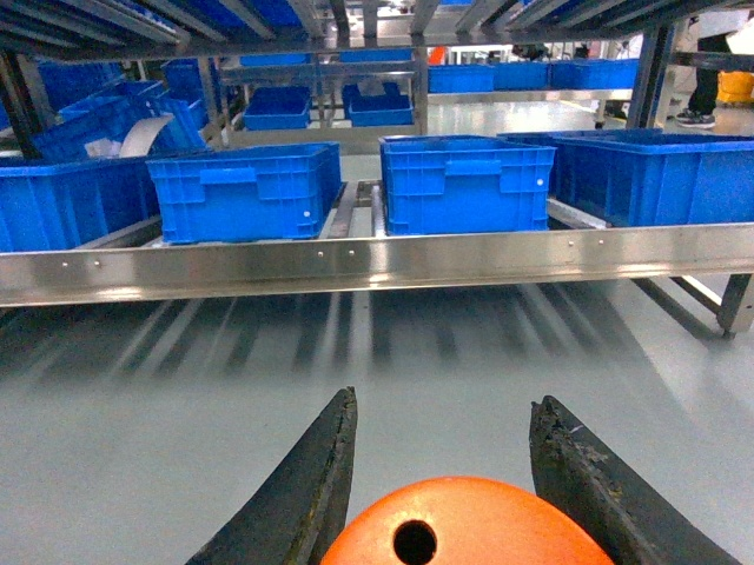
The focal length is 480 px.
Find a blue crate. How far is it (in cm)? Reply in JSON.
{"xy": [449, 185], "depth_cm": 90.3}
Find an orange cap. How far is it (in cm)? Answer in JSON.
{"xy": [451, 520], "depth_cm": 6.4}
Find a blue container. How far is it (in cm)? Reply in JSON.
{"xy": [257, 193], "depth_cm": 92.6}
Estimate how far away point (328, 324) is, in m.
1.31
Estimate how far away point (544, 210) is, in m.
0.93
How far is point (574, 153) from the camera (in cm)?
118.4
